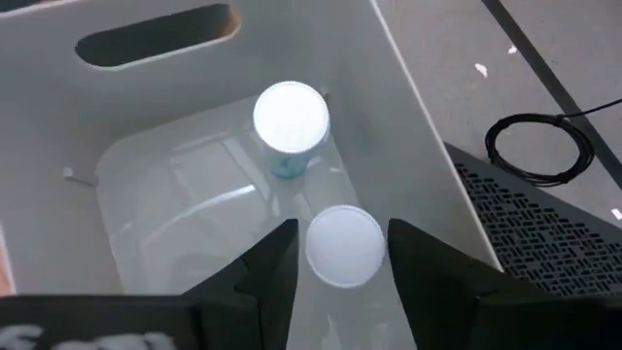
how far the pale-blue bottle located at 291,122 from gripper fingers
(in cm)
approximately 4.1 cm
